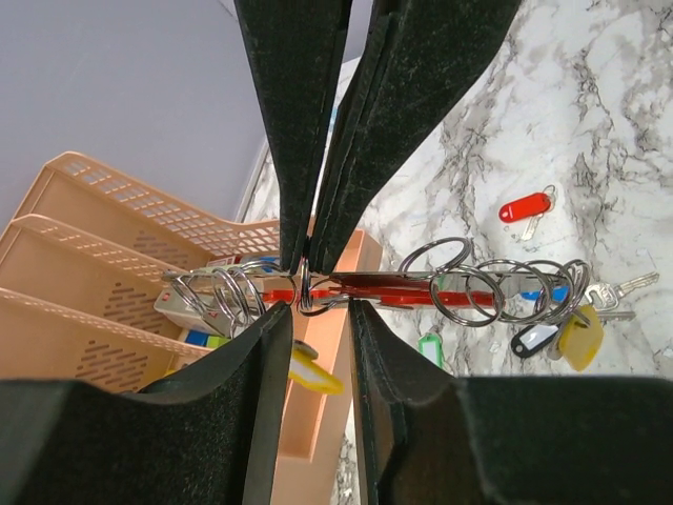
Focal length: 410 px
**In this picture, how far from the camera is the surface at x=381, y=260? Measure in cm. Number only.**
48.5

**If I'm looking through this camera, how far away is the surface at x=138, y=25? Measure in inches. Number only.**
23.7

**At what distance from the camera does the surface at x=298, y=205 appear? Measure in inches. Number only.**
4.2

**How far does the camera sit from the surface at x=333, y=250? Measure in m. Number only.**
0.116

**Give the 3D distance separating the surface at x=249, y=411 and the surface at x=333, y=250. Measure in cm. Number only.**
5.1

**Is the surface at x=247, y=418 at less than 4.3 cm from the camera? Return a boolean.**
false

